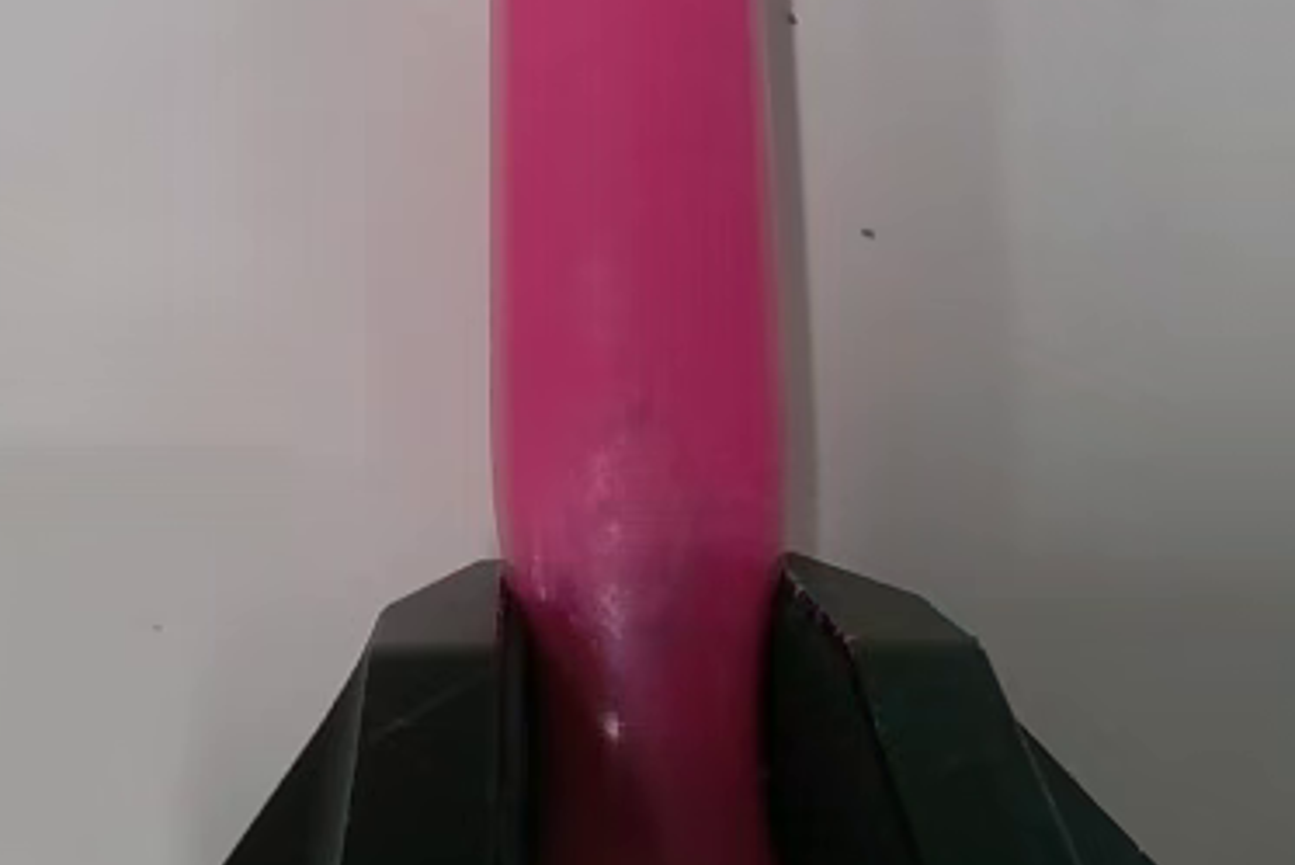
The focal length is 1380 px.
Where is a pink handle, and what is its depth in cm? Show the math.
Pixel: (633, 345)
Edges: (495, 366), (773, 355)
Apparent span = √((773 − 495)² + (366 − 355)²) = 278 px
Actual span ≈ 1.9 cm
Depth = focal length × actual span ÷ apparent span = 1380 × 1.9 ÷ 278 = 9.4 cm
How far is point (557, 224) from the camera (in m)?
0.095
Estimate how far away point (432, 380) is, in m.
0.105
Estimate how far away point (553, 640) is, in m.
0.088
